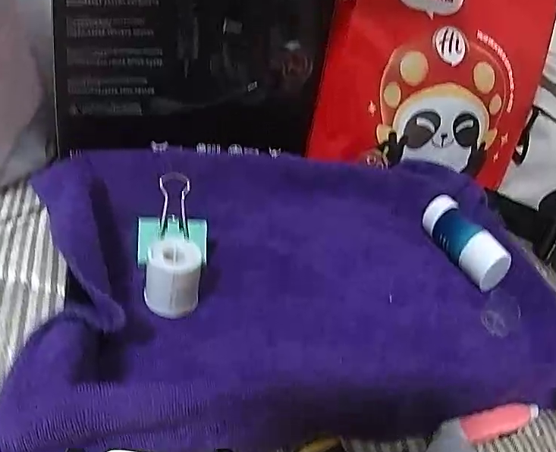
**Between the red panda bag seen at (437,45) and the white tape roll seen at (173,278), what's closest to the camera? Reply in plain English.**
Comparing how far the red panda bag seen at (437,45) and the white tape roll seen at (173,278) are from the camera, the nearer is the white tape roll.

**Assess if the green binder clip seen at (173,227) is at a larger distance from the camera than the black box seen at (194,23). Answer yes or no.**
No

**How far off is the spot at (203,67) from whoever took this picture? Reply in plain English.**
Measured from the camera, the spot at (203,67) is 13.4 inches away.

**Next: the blue-and-white bottle seen at (463,243) or the purple towel seen at (308,334), which is closer to the camera? Reply in plain English.**
Between the blue-and-white bottle seen at (463,243) and the purple towel seen at (308,334), the one that comes first in depth is the purple towel.

**From this vantage point, how far off is the pink pen seen at (497,421)? Reply in plain English.**
Relative to the camera, the pink pen seen at (497,421) sits at a depth of 8.8 inches.

**which one is more distant the spot at (223,437) or the spot at (10,47)
Reply in plain English.**
Of the spot at (223,437) and the spot at (10,47), the more distant from the viewpoint is the spot at (10,47).

